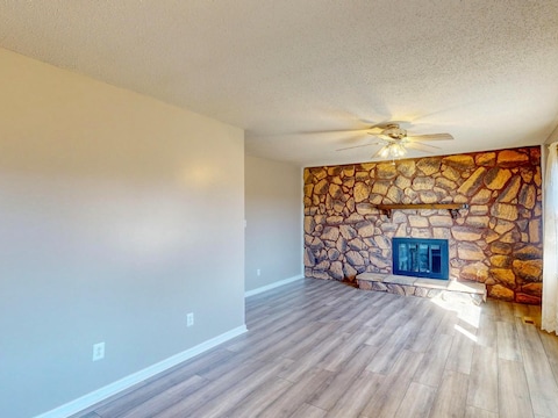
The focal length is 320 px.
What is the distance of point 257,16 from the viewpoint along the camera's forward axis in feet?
5.39

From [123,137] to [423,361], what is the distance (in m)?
3.29

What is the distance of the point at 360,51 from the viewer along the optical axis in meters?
1.95

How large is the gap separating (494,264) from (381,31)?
15.1 feet

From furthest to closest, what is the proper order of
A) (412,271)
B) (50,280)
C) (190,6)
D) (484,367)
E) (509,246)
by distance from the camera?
(412,271)
(509,246)
(484,367)
(50,280)
(190,6)

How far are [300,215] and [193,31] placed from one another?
205 inches

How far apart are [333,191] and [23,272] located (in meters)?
5.14

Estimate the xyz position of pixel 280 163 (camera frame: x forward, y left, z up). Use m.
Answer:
(6.25, -0.06, 0.90)

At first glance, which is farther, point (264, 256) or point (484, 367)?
point (264, 256)

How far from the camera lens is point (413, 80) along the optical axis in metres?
2.34

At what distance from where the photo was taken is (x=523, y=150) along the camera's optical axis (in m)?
4.55

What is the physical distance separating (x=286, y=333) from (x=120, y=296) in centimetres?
185

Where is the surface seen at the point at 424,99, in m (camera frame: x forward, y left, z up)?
(2.69, -1.28, 0.96)

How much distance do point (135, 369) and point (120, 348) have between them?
9.8 inches

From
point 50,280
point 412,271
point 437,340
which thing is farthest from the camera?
point 412,271

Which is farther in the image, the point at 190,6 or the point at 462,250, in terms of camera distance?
the point at 462,250

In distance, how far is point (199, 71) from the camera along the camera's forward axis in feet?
7.61

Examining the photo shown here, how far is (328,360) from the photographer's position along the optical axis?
9.84 feet

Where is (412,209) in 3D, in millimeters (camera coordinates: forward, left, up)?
(5575, -2404, -9)

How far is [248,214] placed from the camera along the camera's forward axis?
550cm

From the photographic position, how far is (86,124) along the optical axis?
2.49 metres

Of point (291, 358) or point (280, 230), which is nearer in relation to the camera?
point (291, 358)

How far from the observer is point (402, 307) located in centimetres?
453
